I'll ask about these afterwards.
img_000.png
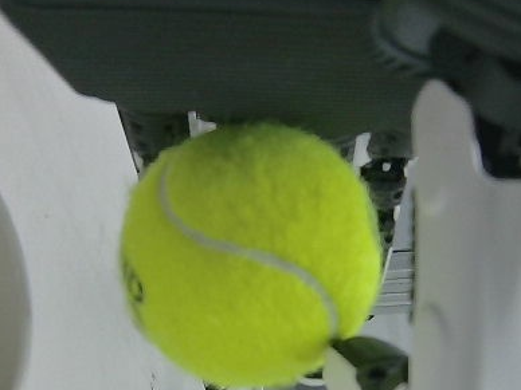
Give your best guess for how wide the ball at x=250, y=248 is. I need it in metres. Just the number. 0.048
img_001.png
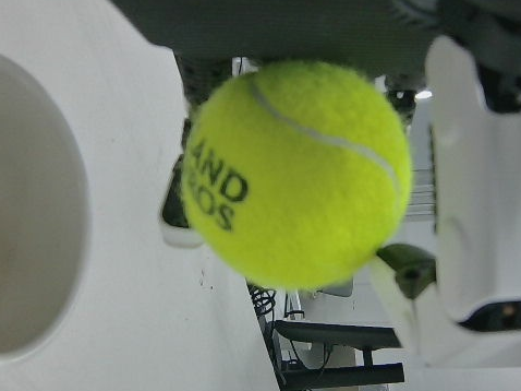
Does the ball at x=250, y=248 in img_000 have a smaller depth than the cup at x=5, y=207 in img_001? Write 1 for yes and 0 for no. 1
